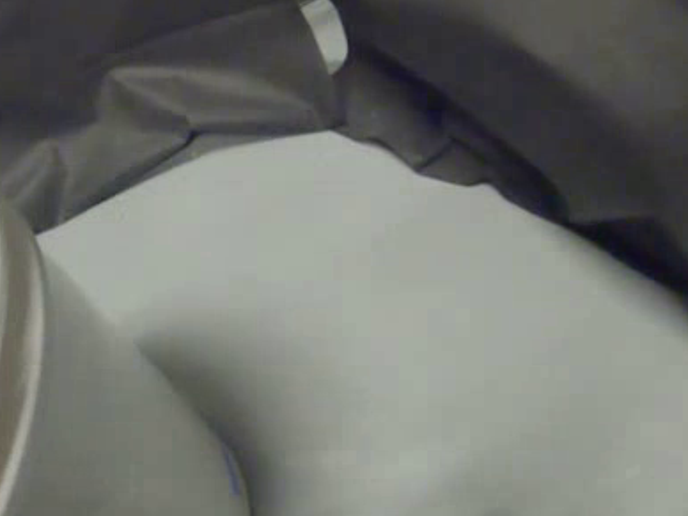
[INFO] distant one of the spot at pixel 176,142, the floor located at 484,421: spot at pixel 176,142
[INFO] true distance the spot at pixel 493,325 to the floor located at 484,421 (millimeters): 107
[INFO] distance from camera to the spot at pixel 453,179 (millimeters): 663
